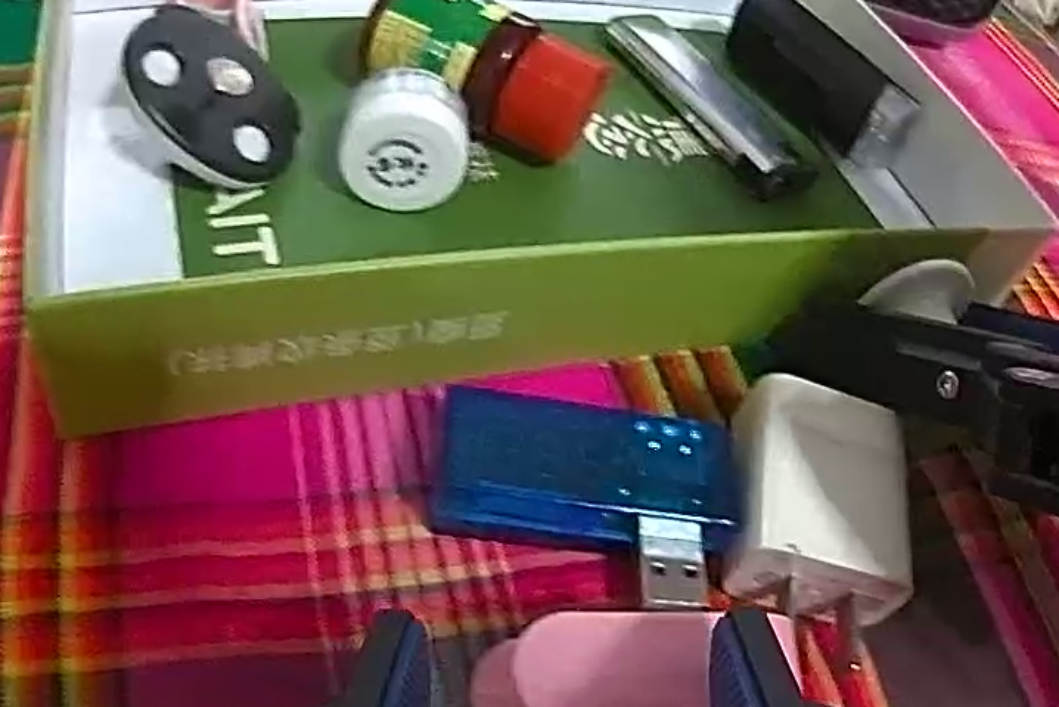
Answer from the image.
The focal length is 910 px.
Query: Suppose the right side of the image were blacked out. Would the part of the shallow green-floored box seen at 167,298 be hidden?
Result: no
Query: Which direction should the red cap seen at 552,92 be pushed, toward the camera or away from the camera, so it ends up the same distance from the lens as the pink clip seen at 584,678?
Result: toward the camera
Query: If the pink clip is ranked as less distant from the camera than the red cap seen at 552,92, is that ranking correct or wrong?
Result: correct
